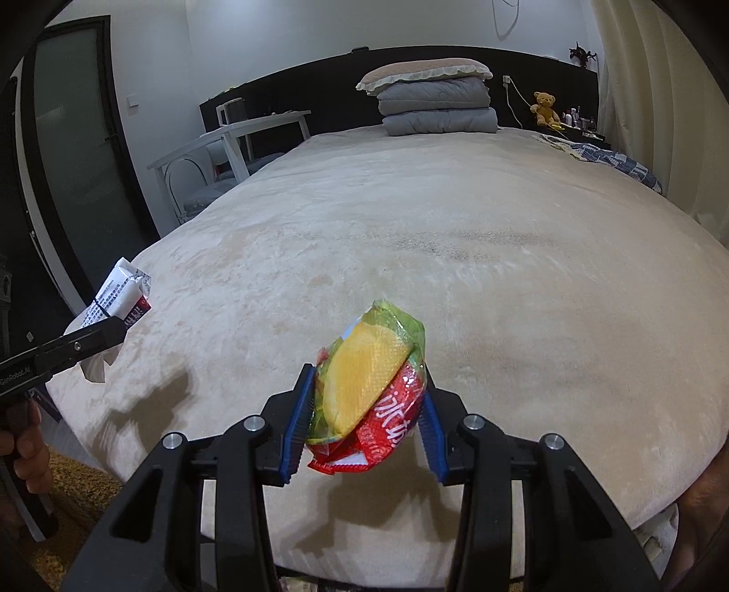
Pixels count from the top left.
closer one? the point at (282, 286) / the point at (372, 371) point at (372, 371)
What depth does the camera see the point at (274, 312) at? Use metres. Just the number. 0.26
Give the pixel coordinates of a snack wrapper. (369, 387)
